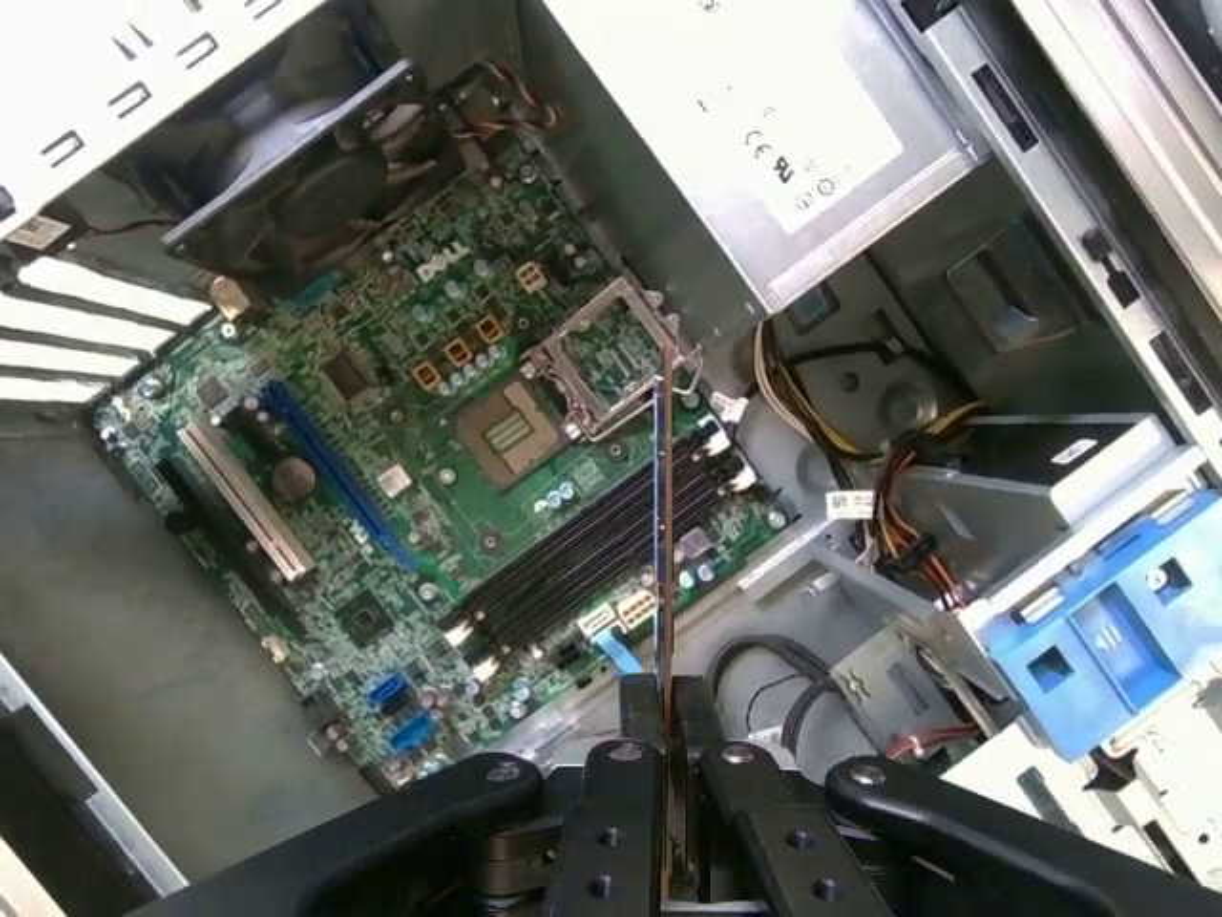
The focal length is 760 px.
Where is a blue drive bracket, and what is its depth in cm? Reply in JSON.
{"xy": [1135, 621], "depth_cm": 22.2}
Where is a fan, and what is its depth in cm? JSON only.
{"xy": [316, 144], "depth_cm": 21.9}
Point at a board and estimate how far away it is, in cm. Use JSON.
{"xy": [396, 352], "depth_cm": 35.9}
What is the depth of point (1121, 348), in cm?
22.4
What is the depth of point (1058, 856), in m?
0.087
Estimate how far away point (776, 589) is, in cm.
38.5
